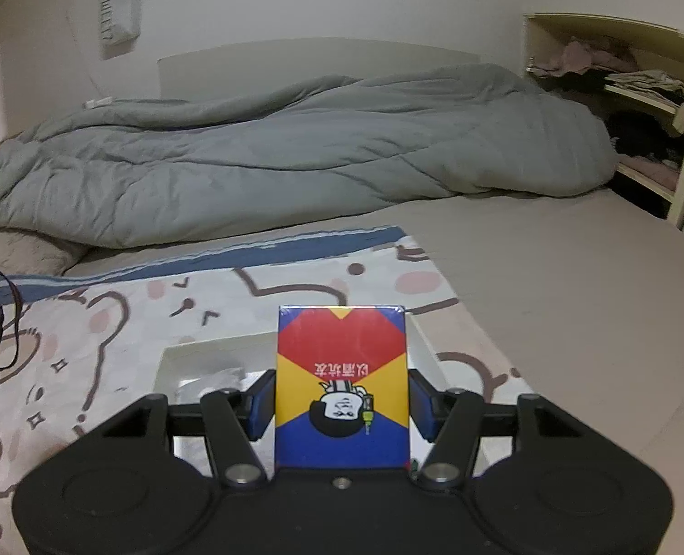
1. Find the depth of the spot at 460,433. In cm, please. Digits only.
6.8
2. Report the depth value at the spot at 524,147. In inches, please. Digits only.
29.2
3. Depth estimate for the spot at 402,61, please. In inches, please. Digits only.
39.4
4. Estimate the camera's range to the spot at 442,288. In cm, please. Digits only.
42.7
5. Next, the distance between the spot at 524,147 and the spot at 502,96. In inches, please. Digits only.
12.6
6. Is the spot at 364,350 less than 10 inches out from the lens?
Yep.
